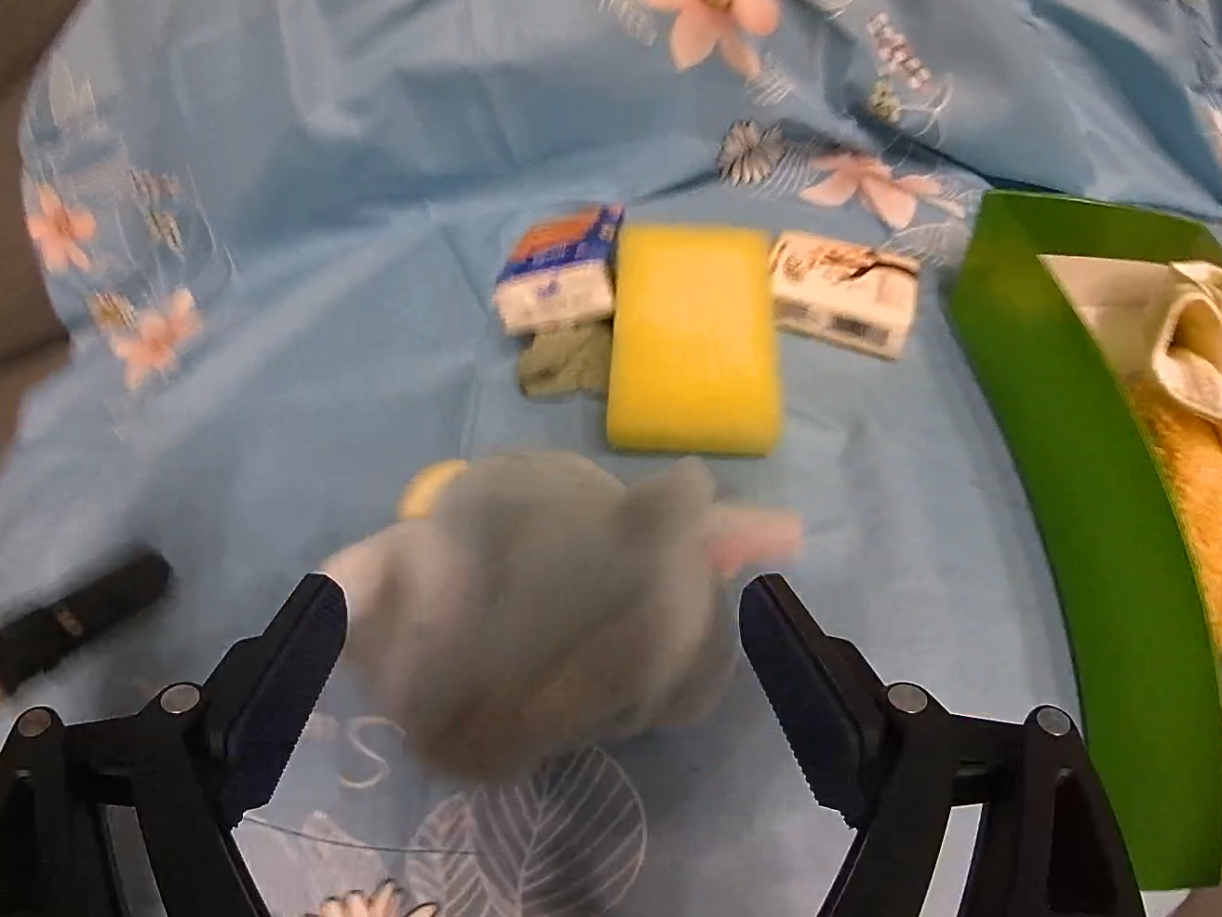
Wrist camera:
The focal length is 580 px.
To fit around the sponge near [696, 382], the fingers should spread 0.06 meters.
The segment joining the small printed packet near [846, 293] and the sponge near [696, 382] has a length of 0.09 meters.
